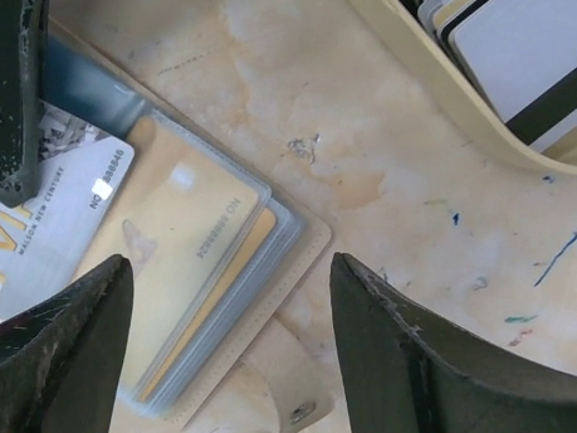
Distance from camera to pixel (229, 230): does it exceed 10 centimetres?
Yes
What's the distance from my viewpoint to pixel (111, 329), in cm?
12.1 centimetres
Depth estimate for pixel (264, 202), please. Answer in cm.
18.8 centimetres
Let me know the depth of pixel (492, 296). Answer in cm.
20.9 centimetres
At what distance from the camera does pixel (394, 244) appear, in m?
0.208 metres
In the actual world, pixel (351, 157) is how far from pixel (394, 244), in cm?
3.6 centimetres
